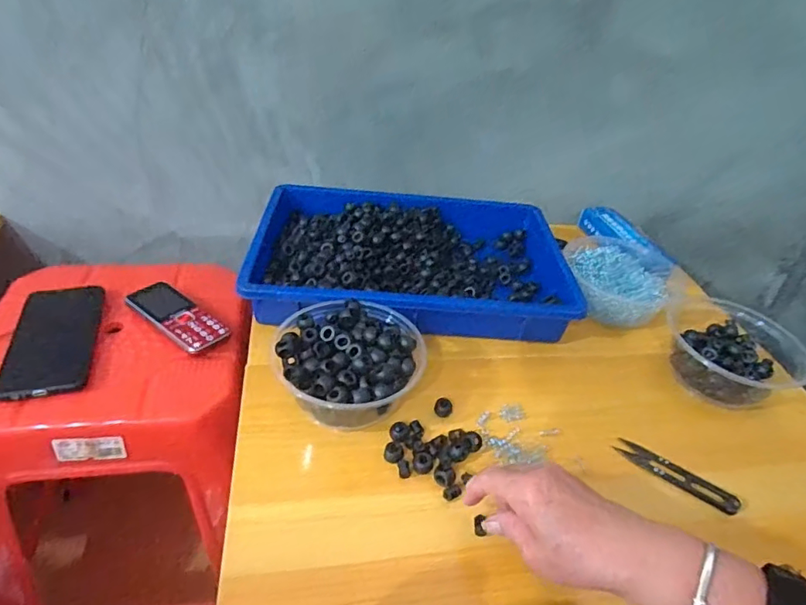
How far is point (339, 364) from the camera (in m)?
0.436
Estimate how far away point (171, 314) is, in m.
0.566
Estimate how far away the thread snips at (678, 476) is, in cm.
44.7
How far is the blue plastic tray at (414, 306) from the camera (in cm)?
61.9
